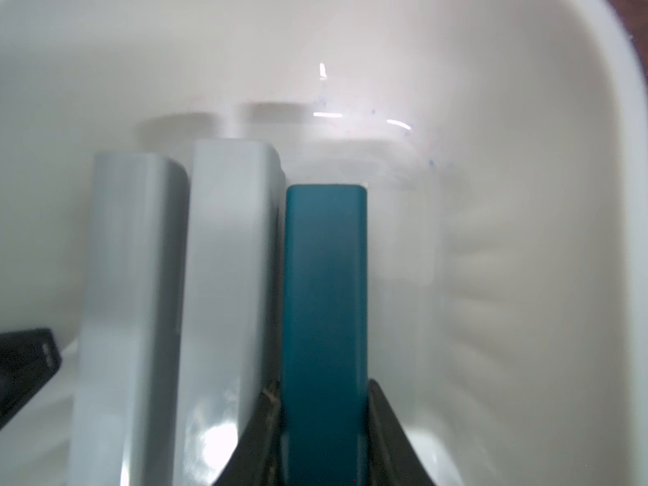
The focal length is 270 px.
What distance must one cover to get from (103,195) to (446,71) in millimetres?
117

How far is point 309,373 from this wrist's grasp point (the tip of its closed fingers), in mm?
19

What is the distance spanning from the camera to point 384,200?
0.387 ft

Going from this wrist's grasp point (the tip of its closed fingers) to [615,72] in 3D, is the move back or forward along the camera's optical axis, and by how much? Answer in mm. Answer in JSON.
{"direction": "back", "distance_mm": 44}

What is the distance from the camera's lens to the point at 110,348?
3.50 inches

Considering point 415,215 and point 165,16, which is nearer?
point 165,16

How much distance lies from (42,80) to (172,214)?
5.4 centimetres

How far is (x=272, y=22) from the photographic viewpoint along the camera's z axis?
9.1 cm

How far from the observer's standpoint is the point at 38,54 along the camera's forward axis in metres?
0.082

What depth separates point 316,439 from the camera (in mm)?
80

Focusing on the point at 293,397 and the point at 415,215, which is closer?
the point at 293,397

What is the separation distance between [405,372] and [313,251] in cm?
6.5

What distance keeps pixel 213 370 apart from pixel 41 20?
4.26 inches

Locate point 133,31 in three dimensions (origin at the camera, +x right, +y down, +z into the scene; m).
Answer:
(-0.064, -0.066, 0.090)

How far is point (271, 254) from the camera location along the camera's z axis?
0.093 meters

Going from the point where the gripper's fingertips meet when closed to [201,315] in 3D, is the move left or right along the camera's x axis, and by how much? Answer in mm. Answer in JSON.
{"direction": "left", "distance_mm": 38}

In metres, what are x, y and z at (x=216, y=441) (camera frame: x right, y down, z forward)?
(-0.033, 0.057, 0.084)

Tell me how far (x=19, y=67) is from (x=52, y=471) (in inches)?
4.89

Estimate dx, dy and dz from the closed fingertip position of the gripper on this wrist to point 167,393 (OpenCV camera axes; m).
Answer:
(-0.055, 0.000, 0.002)

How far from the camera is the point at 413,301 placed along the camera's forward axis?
4.50 inches

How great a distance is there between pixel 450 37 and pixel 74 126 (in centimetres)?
12.8

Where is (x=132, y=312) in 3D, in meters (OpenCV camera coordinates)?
(-0.063, 0.021, 0.090)

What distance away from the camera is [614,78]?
2.05 inches

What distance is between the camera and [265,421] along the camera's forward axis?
0.074m

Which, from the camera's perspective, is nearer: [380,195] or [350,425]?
[350,425]
